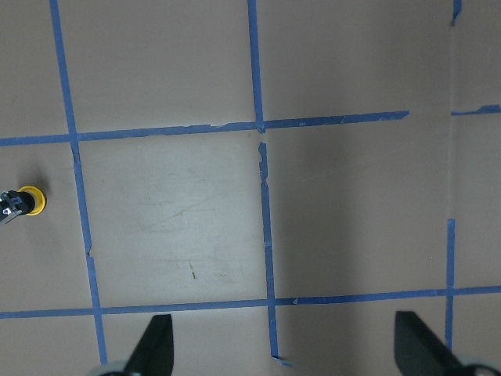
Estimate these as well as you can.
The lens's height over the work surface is 18.3 in.
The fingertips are 12.5 in off the work surface.
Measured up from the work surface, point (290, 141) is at 0.0 in.
